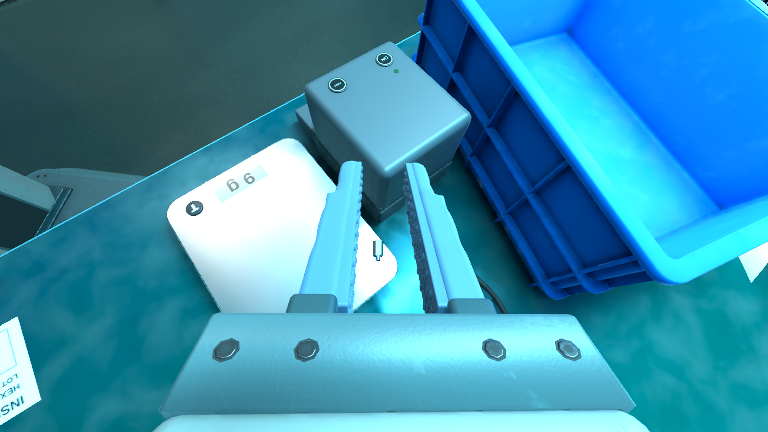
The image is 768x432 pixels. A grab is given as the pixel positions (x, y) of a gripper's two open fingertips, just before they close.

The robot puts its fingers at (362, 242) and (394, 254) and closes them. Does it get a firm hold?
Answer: Yes

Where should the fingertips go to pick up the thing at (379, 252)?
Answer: [[362, 251], [392, 252]]

